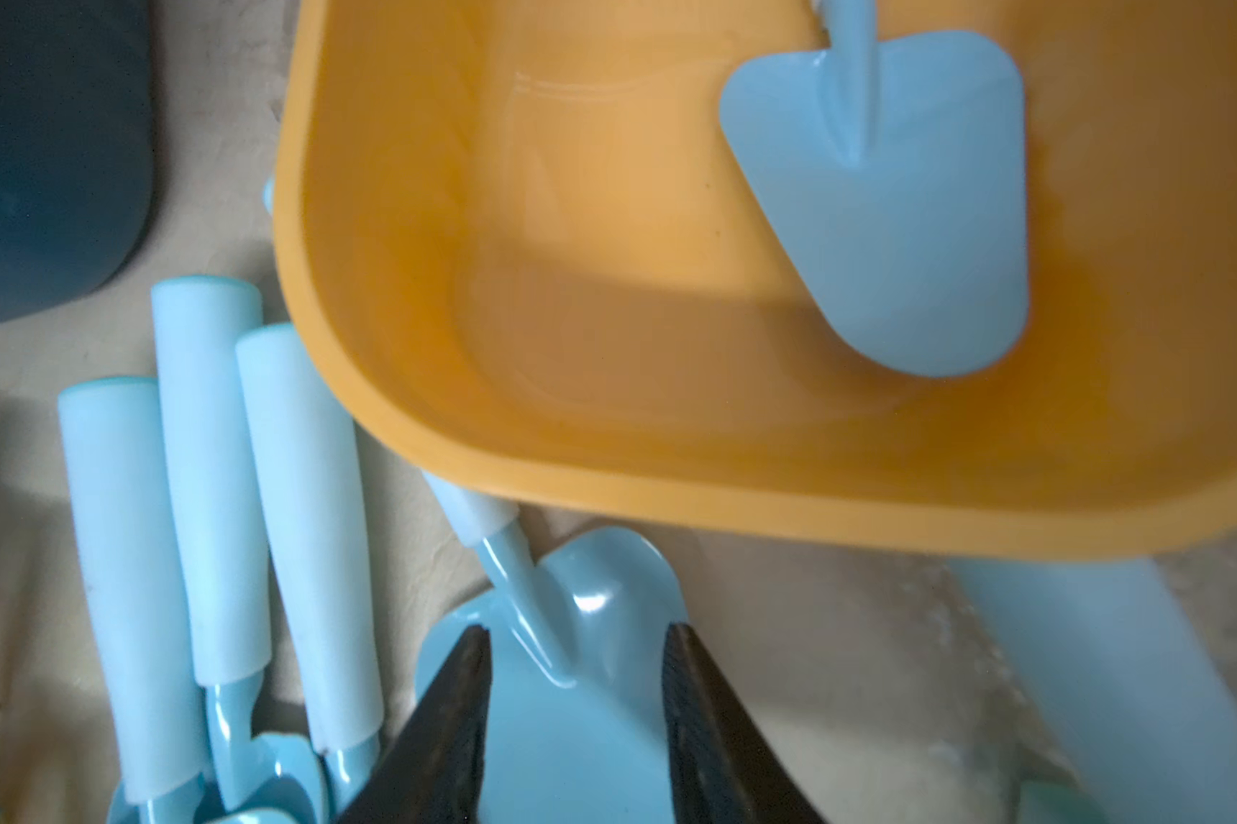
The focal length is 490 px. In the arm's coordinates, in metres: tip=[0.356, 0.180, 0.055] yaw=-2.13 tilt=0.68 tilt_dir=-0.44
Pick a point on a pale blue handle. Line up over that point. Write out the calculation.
Pale blue handle: pixel (111, 412)
Spot straight below the gripper: (591, 621)
Gap right in the picture ≈ -0.129 m
Gap up in the picture ≈ 0.050 m
Picture right, in the arm's axes = (cos(yaw), sin(yaw)) = (cos(-2.13), sin(-2.13)) = (-0.531, -0.848)
Picture up, in the arm's axes = (-sin(yaw), cos(yaw)) = (0.848, -0.531)
Move = gap right * picture right + gap up * picture up = -0.129 * (-0.531, -0.848) + 0.050 * (0.848, -0.531) = (0.111, 0.083) m
Target = tip + move = (0.356, 0.180) + (0.111, 0.083) = (0.467, 0.263) m
Length of the move = sqrt(0.111^2 + 0.083^2) = 0.139 m
Lined up already (within 0.02 m)? 0.139 >= 0.02, so no
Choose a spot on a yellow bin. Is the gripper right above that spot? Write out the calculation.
Yellow bin: pixel (557, 316)
Spot straight below the gripper: (591, 621)
Gap right in the picture ≈ -0.010 m
Gap up in the picture ≈ 0.078 m
Picture right, in the arm's axes = (cos(yaw), sin(yaw)) = (cos(-2.13), sin(-2.13)) = (-0.531, -0.848)
Picture up, in the arm's axes = (-sin(yaw), cos(yaw)) = (0.848, -0.531)
Move = gap right * picture right + gap up * picture up = -0.010 * (-0.531, -0.848) + 0.078 * (0.848, -0.531) = (0.071, -0.033) m
Target = tip + move = (0.356, 0.180) + (0.071, -0.033) = (0.427, 0.147) m
Length of the move = sqrt(0.071^2 + (-0.033)^2) = 0.078 m
Lined up (within 0.02 m)? 0.078 >= 0.02, so no
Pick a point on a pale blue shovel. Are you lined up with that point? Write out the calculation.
Pale blue shovel: pixel (873, 133)
Spot straight below the gripper: (591, 621)
Gap right in the picture ≈ 0.073 m
Gap up in the picture ≈ 0.115 m
Picture right, in the arm's axes = (cos(yaw), sin(yaw)) = (cos(-2.13), sin(-2.13)) = (-0.531, -0.848)
Picture up, in the arm's axes = (-sin(yaw), cos(yaw)) = (0.848, -0.531)
Move = gap right * picture right + gap up * picture up = 0.073 * (-0.531, -0.848) + 0.115 * (0.848, -0.531) = (0.059, -0.123) m
Target = tip + move = (0.356, 0.180) + (0.059, -0.123) = (0.415, 0.057) m
Length of the move = sqrt(0.059^2 + (-0.123)^2) = 0.136 m
Lined up (within 0.02 m)? 0.136 >= 0.02, so no
